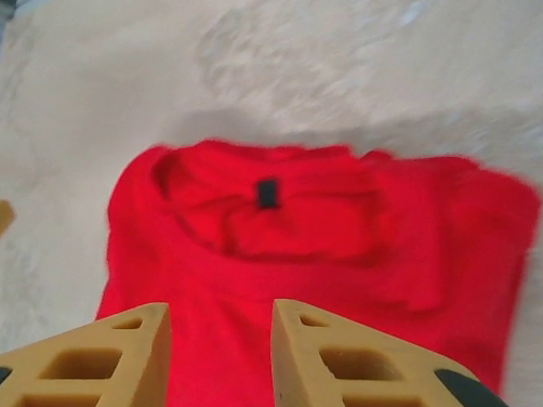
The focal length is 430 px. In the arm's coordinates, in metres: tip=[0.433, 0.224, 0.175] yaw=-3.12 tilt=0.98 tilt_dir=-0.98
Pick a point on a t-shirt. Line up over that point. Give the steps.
T-shirt: at (406, 246)
Spot straight below the gripper: (393, 311)
Offset right in the picture ~ 0.007 m
Offset up in the picture ~ 0.027 m
Picture right, in the arm's axes = (cos(yaw), sin(yaw)) = (cos(-3.12), sin(-3.12)) = (-1.000, -0.022)
Picture up, in the arm's axes = (-sin(yaw), cos(yaw)) = (0.022, -1.000)
Move = offset right * picture right + offset up * picture up = 0.007 * (-1.000, -0.022) + 0.027 * (0.022, -1.000) = (-0.006, -0.027) m
Goal = tip + move = (0.433, 0.224) + (-0.006, -0.027) = (0.427, 0.197) m
Distance to move = sqrt((-0.006)**2 + (-0.027)**2) = 0.028 m
Lined up before moving (within 0.02 m)? 0.028 >= 0.02, so no
